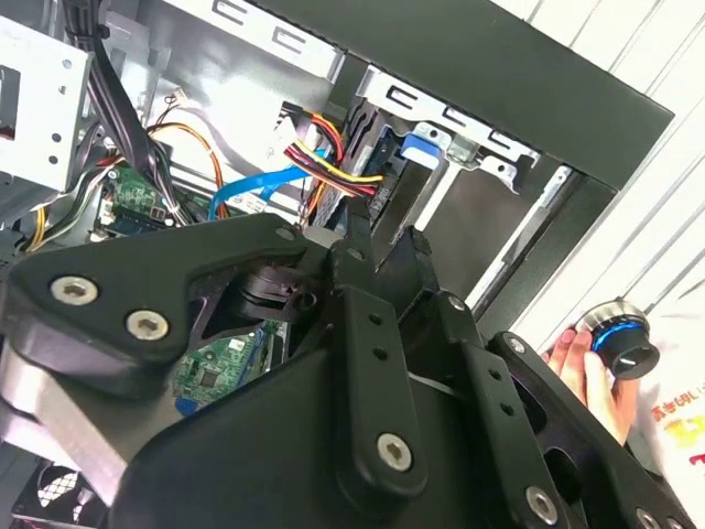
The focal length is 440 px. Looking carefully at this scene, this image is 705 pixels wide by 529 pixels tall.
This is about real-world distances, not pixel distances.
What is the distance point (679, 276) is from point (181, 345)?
19.87 inches

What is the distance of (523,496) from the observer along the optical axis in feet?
0.21

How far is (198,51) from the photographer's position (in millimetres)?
305

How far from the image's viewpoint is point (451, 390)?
9.3cm

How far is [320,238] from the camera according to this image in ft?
0.42

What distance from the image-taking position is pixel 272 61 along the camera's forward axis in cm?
31.2

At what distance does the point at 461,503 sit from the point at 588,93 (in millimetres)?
162

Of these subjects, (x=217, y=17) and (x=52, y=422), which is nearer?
(x=52, y=422)

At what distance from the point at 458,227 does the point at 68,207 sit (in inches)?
11.90

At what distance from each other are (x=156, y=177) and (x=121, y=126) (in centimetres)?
5.8

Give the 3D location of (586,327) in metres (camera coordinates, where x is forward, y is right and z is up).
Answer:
(0.437, 0.238, -0.066)

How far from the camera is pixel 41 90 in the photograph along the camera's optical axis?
0.17 m

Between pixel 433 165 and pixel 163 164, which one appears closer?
pixel 433 165

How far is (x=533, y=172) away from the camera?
0.616ft

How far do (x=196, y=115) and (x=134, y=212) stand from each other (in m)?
0.09

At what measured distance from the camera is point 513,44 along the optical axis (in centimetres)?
15.9

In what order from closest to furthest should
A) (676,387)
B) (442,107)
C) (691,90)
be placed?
(442,107) < (691,90) < (676,387)

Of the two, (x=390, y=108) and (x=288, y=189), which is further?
(x=288, y=189)

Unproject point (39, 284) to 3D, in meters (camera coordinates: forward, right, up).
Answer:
(0.064, -0.046, -0.003)

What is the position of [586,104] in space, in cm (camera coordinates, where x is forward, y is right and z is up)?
(17.0, 9.3, 6.2)

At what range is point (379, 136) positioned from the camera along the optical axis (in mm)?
198

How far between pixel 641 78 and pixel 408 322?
0.33 meters

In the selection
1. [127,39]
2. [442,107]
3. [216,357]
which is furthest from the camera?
[216,357]
